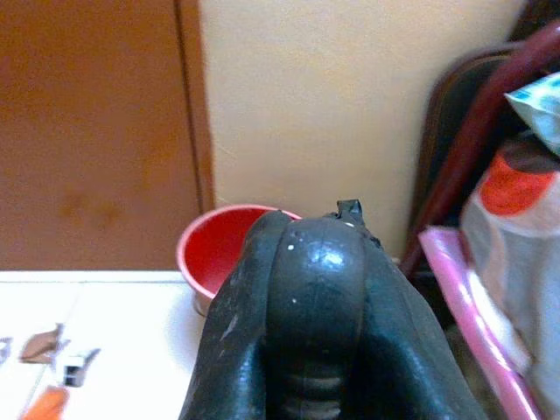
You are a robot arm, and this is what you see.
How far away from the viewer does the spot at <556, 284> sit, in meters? approximately 0.424m
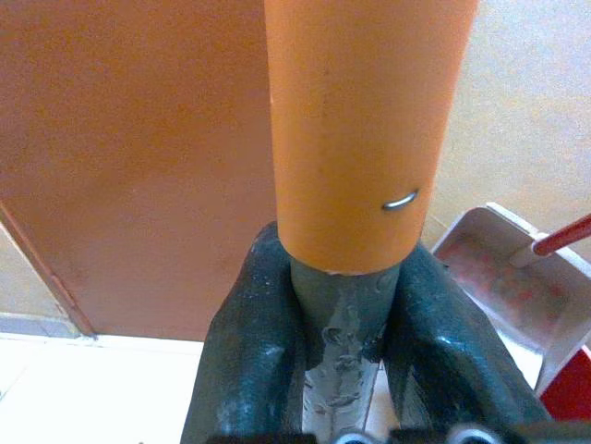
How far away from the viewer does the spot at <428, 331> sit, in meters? approximately 0.061m
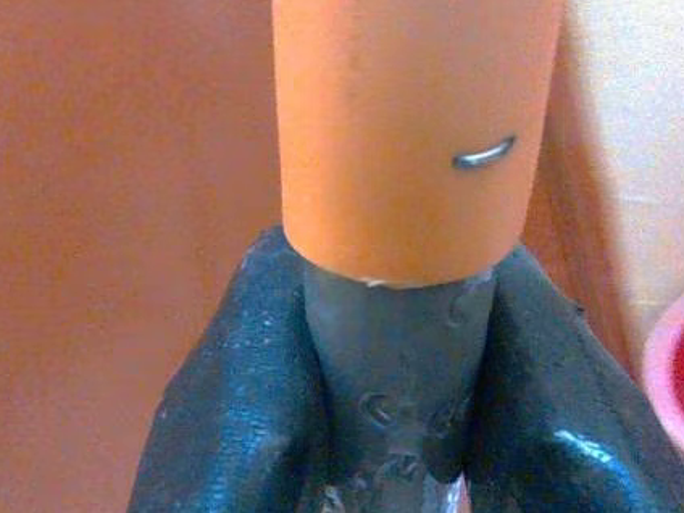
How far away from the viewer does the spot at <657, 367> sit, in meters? approximately 0.613m
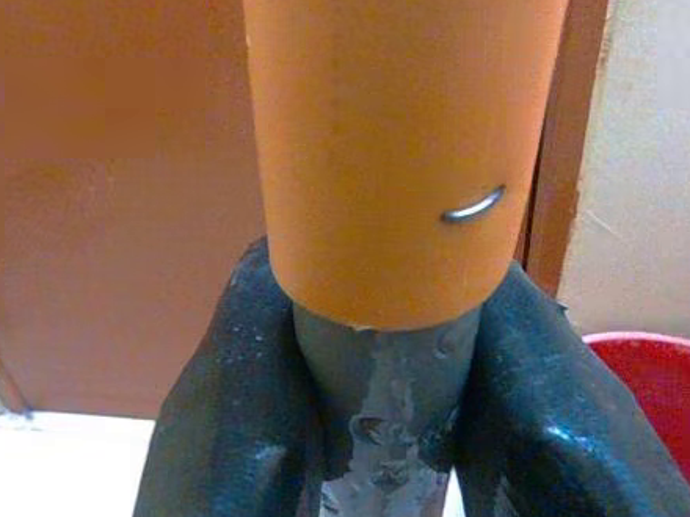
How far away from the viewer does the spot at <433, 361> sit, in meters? approximately 0.065m
